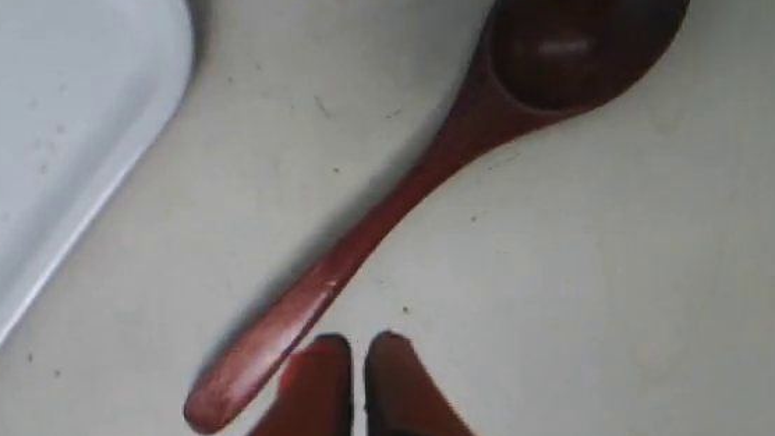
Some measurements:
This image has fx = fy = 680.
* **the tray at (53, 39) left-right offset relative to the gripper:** left 8.3 cm
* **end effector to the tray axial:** 8.9 cm
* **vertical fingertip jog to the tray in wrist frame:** up 4.7 cm
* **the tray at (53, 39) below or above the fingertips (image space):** above
